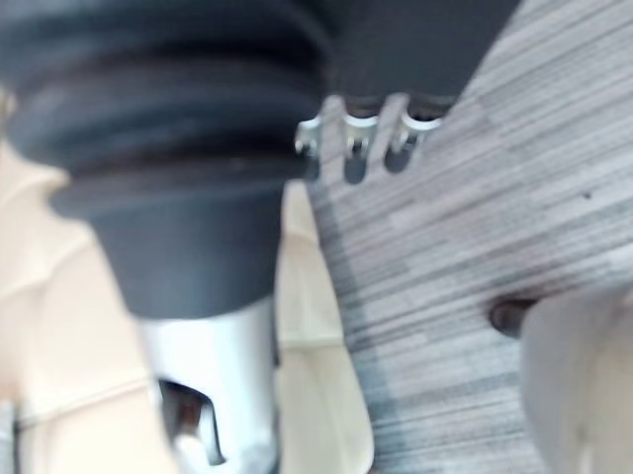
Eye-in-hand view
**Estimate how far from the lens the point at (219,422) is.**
0.087 m.

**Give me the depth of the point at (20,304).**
0.391 m.

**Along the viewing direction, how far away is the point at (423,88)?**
0.076 m.

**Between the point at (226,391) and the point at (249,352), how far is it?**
0.015 m.

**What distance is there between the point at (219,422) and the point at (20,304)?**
0.469 m.

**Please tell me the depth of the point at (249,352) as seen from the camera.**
0.078 m.

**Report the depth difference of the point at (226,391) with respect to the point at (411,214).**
-0.450 m.

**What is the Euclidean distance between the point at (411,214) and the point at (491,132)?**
0.183 m.

